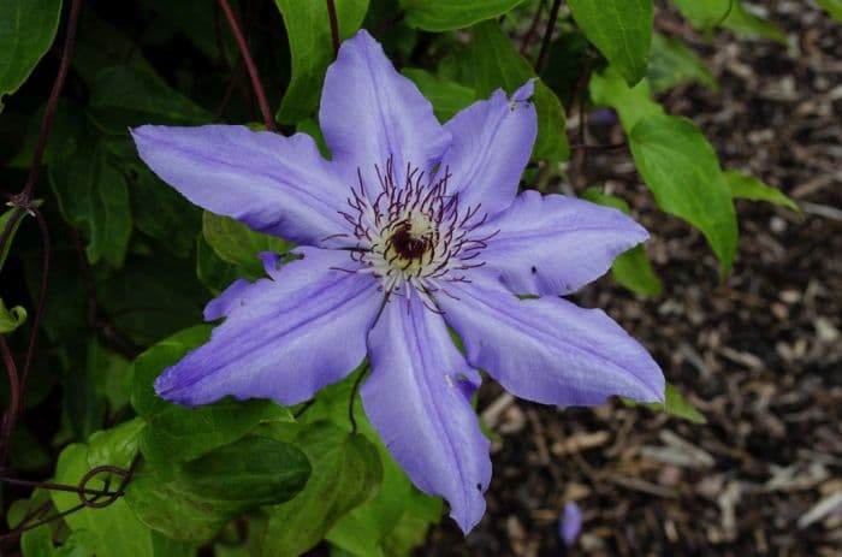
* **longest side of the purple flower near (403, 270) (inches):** 5.9
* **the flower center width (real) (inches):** 1.5
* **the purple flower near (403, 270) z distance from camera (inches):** 14.9
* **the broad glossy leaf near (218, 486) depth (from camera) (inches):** 14.8
